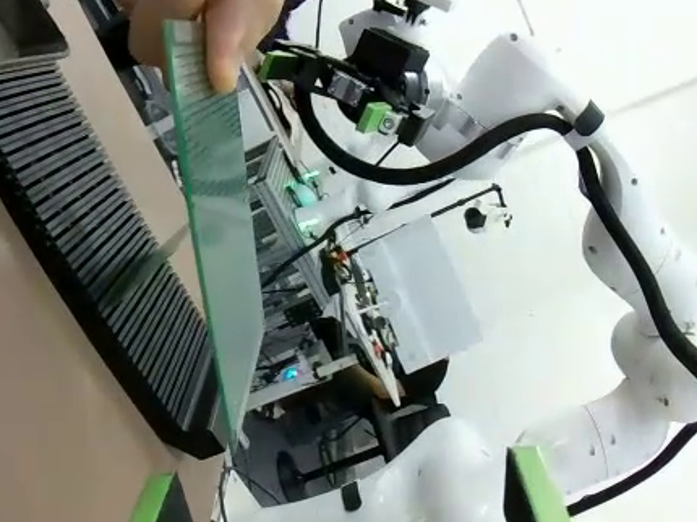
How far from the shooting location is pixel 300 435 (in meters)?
3.608

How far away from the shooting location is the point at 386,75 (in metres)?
0.521

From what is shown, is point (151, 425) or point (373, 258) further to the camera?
point (373, 258)

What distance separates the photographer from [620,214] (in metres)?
0.623

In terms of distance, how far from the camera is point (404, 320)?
105.76 inches

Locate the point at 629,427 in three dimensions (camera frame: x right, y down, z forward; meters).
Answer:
(0.372, 0.208, 0.689)

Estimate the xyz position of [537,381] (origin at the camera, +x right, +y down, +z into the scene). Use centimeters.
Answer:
(135.5, 83.4, 398.4)

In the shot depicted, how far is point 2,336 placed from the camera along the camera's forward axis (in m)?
0.351

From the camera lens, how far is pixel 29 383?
0.361 m

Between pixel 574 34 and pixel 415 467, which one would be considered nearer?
pixel 415 467

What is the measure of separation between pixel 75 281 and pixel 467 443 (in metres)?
0.568

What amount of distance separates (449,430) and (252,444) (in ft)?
7.584

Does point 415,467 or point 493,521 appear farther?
point 415,467

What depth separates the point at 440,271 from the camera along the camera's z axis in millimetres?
2701

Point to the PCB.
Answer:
(222, 235)

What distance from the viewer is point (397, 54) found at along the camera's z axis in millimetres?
514

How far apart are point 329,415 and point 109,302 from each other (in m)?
3.250

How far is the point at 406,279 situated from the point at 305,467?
151.6 cm
